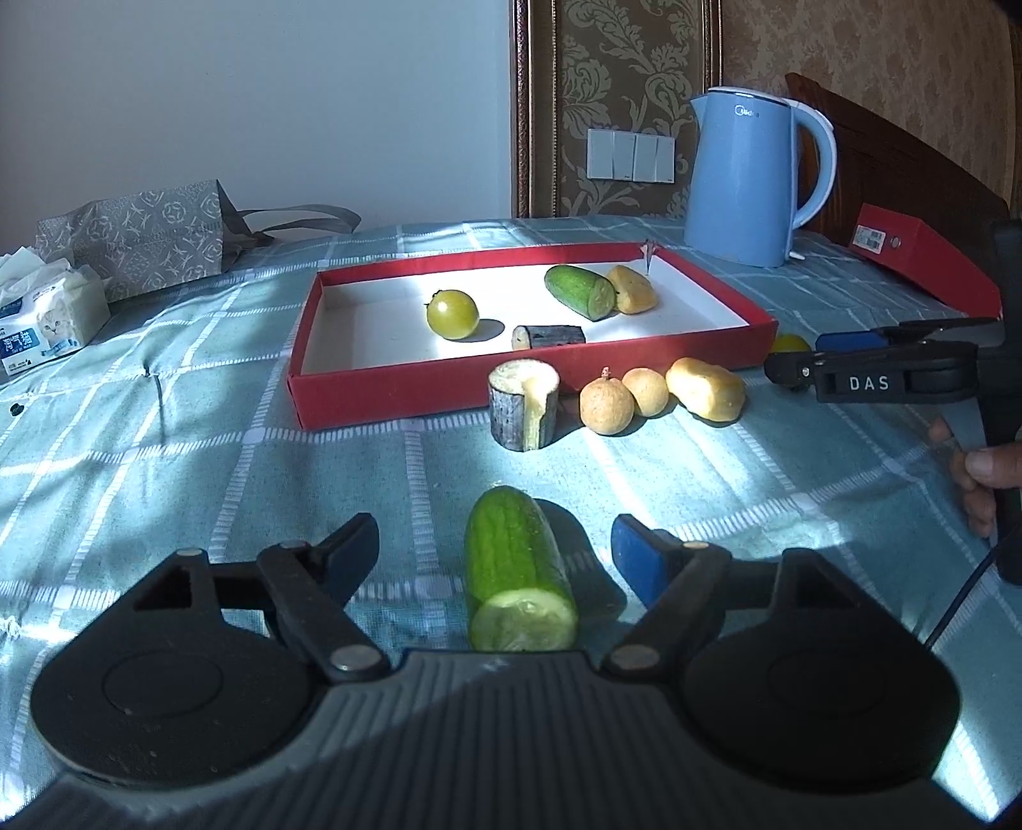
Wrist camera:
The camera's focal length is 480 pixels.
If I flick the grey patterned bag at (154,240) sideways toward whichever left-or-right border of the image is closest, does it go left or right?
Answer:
left
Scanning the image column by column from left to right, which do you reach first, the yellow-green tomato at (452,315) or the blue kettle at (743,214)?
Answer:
the yellow-green tomato
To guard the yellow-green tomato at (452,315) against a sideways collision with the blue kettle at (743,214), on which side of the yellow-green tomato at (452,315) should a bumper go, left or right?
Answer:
right
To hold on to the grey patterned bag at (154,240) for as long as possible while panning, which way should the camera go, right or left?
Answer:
left
